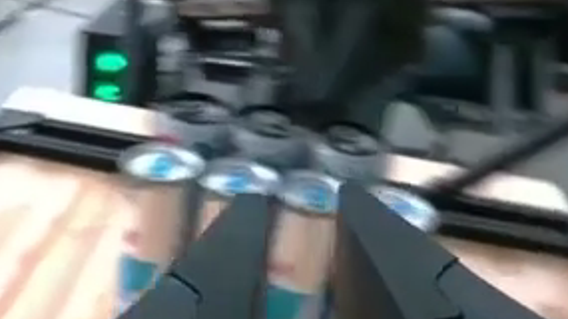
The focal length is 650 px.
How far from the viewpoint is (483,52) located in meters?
1.966

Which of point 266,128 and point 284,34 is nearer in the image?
point 284,34

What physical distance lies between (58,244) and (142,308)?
612 millimetres

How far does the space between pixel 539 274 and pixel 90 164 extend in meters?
0.524

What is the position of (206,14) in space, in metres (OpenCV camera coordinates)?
(-0.040, -0.074, 0.325)

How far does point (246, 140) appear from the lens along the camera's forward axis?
0.475m

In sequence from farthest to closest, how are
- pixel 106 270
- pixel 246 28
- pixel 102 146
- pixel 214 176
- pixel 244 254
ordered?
pixel 102 146
pixel 106 270
pixel 214 176
pixel 246 28
pixel 244 254

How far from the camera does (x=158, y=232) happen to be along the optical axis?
45.6 centimetres

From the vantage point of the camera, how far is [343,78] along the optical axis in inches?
9.89

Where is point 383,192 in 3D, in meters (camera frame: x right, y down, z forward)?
(0.069, 0.023, 0.471)

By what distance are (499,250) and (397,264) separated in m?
0.726

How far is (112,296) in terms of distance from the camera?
588 millimetres

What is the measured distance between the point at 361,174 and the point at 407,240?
0.388 metres

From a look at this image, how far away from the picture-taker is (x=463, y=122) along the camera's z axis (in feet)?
7.098

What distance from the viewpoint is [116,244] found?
65.3 cm

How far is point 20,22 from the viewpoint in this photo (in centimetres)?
369.3

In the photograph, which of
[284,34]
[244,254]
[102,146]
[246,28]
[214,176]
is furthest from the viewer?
[102,146]

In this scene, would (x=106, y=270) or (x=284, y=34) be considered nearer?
(x=284, y=34)

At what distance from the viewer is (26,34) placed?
351.6 cm

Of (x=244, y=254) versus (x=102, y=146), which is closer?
(x=244, y=254)

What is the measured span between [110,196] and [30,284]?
0.544 feet

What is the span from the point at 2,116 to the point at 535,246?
0.667 metres

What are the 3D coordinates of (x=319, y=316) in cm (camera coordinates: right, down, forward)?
(2.5, 11.4, 48.7)
